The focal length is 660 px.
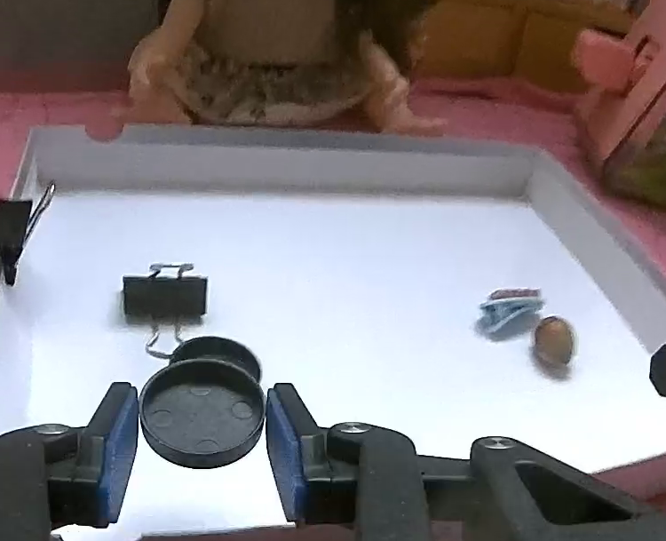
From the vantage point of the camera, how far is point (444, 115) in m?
0.512

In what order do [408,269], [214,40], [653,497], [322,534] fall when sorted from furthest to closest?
[214,40]
[408,269]
[653,497]
[322,534]

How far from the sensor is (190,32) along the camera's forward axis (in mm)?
410

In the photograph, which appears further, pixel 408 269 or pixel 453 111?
pixel 453 111

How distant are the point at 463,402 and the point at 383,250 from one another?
101 millimetres

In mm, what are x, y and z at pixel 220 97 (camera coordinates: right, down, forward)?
(-72, -115, 424)

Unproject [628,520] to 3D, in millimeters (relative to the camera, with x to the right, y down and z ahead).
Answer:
(41, 33, 79)

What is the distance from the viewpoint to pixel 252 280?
0.297 meters

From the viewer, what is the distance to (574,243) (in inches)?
14.64

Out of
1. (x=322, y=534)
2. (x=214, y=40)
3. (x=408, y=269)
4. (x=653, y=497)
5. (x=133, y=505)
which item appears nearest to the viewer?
(x=322, y=534)

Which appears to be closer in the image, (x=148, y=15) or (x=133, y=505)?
(x=133, y=505)

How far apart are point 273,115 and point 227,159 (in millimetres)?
88

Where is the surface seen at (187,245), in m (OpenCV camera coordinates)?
(-0.068, -0.012, 0.307)

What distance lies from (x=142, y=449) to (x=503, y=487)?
0.154 meters

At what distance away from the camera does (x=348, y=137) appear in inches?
14.59

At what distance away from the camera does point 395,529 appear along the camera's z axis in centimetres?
7.7

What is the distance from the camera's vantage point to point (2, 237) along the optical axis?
23.1 centimetres

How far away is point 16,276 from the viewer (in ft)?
0.838

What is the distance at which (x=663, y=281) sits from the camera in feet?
1.008

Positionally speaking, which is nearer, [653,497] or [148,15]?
[653,497]

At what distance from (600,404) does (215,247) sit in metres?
0.193

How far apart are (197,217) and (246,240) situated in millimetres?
29

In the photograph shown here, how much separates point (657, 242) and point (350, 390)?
27.6cm
